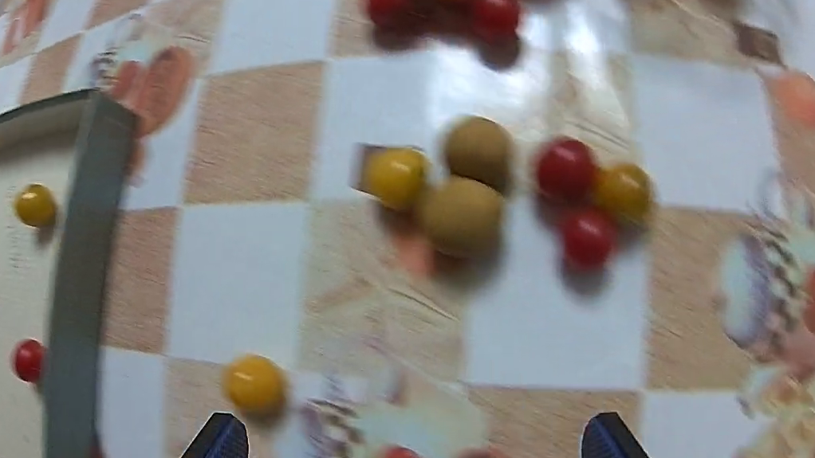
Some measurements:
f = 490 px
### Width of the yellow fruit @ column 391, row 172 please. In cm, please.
approx. 2.1 cm

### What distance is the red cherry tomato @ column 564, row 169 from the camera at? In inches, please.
approx. 5.9 in

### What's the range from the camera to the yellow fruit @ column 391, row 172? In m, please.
approx. 0.161 m

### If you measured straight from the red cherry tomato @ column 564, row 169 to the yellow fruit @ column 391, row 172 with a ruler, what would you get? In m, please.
approx. 0.057 m

